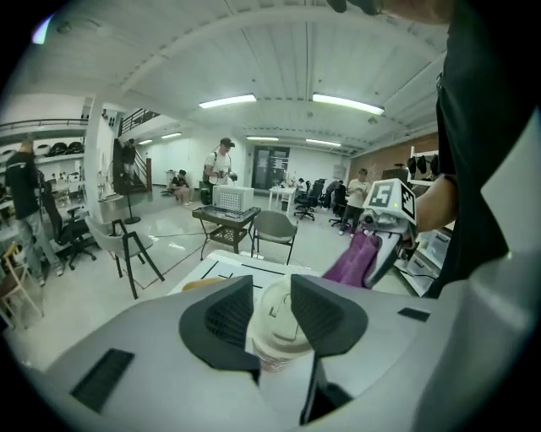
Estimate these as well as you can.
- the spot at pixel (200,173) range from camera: 4.864 meters.
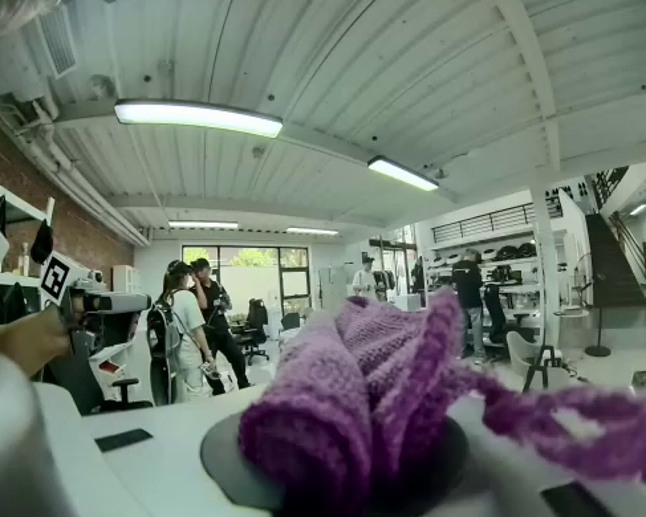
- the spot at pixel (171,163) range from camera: 2.330 meters.
